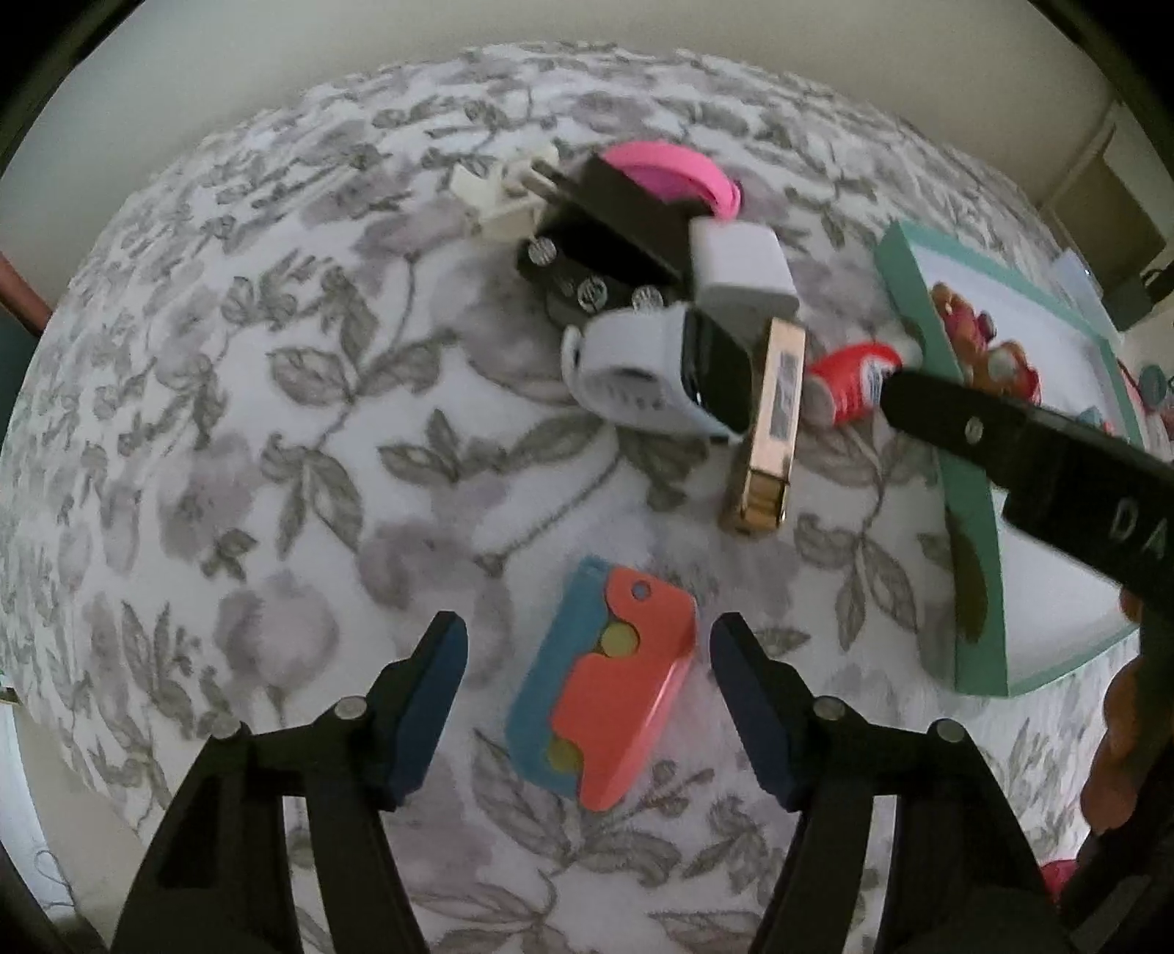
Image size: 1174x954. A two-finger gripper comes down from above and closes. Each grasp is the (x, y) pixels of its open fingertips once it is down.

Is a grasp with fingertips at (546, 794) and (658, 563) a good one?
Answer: Yes

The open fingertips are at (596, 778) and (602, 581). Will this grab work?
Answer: No

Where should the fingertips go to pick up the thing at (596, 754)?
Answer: [[506, 639], [692, 720]]

